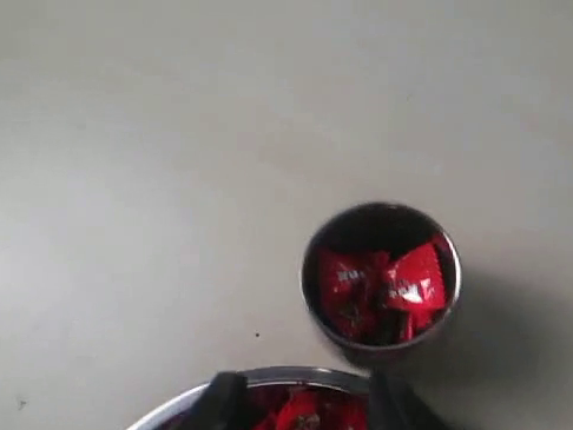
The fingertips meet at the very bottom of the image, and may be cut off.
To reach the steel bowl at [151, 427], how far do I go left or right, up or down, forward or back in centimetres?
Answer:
Left 7.2 cm; down 9.8 cm; forward 12.9 cm
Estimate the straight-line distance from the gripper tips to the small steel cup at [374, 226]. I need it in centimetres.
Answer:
Approximately 15.2 cm
